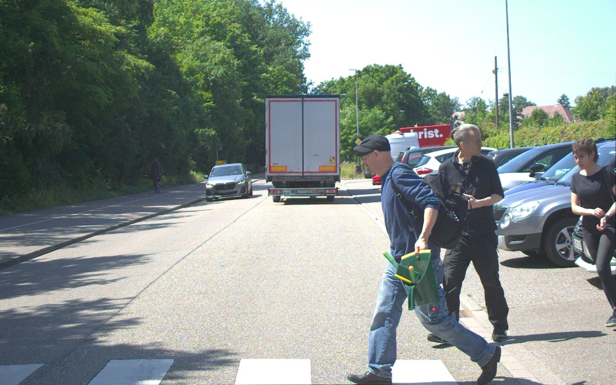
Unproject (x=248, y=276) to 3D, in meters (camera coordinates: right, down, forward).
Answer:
(-0.77, 1.17, 14.66)

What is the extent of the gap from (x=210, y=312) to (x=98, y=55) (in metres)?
34.2

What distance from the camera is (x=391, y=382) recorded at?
24.3 feet

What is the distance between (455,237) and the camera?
7157 millimetres

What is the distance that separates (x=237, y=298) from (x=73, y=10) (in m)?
37.1

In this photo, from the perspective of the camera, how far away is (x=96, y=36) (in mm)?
54059

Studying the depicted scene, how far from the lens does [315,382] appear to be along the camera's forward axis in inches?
305

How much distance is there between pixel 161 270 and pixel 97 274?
0.96 meters

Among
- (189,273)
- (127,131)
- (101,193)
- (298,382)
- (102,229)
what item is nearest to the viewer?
(298,382)

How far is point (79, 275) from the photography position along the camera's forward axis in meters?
15.9

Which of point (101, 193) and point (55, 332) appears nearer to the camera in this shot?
point (55, 332)

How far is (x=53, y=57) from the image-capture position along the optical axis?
38923 millimetres

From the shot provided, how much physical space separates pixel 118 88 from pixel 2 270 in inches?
1319

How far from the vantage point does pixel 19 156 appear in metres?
37.5

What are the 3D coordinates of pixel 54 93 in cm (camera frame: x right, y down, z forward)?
(-901, -338, 3941)

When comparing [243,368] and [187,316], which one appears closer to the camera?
[243,368]

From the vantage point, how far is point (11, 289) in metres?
14.8

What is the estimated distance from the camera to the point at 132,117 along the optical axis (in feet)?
199

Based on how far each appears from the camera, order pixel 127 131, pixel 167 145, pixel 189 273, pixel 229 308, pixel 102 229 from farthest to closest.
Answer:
pixel 167 145, pixel 127 131, pixel 102 229, pixel 189 273, pixel 229 308

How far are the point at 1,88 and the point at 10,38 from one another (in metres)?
1.65

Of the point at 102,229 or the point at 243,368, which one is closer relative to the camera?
the point at 243,368

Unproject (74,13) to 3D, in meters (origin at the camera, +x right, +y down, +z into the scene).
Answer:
(-9.89, -7.40, 46.93)

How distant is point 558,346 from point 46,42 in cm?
3117
